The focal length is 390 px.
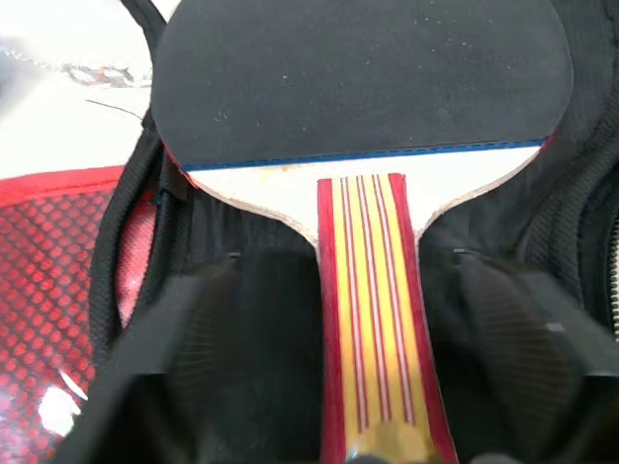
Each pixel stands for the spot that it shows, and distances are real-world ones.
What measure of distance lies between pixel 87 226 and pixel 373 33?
0.126 m

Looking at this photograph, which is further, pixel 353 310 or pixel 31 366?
pixel 31 366

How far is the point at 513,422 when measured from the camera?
82 mm

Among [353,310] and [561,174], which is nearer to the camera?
[353,310]

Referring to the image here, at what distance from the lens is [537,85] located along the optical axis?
0.417ft

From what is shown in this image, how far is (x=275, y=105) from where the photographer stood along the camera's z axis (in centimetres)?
13.0

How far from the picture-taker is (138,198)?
0.143m

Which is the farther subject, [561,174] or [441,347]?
[561,174]

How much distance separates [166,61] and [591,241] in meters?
0.159

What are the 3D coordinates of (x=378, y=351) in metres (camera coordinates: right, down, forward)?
(0.015, 0.026, 0.085)

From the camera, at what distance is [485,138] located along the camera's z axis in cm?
12.1

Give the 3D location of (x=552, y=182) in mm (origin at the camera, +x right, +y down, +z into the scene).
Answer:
(87, -18, 139)

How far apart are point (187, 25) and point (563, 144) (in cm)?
14.8

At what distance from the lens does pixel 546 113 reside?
0.123 m

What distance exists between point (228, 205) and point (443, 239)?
73 mm

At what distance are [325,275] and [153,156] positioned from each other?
0.296 feet

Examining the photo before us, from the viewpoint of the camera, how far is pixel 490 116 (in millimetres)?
124

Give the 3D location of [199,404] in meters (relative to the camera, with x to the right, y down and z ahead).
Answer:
(-0.022, 0.035, 0.078)

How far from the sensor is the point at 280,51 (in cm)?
13.7

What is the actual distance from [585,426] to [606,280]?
0.075m

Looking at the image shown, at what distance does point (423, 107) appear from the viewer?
0.126m
